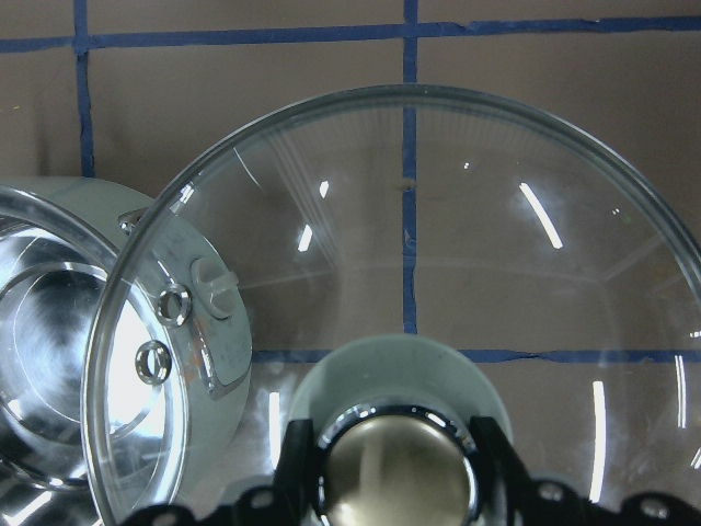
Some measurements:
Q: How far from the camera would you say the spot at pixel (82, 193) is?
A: The camera is 0.285 metres from the spot at pixel (82, 193).
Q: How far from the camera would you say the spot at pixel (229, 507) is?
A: The camera is 0.111 metres from the spot at pixel (229, 507).
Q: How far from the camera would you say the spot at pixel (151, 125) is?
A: The camera is 0.378 metres from the spot at pixel (151, 125).
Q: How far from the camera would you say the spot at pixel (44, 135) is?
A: The camera is 0.383 metres from the spot at pixel (44, 135).
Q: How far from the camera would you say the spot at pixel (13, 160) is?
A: The camera is 0.386 metres from the spot at pixel (13, 160).
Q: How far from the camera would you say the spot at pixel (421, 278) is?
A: The camera is 0.377 metres from the spot at pixel (421, 278).
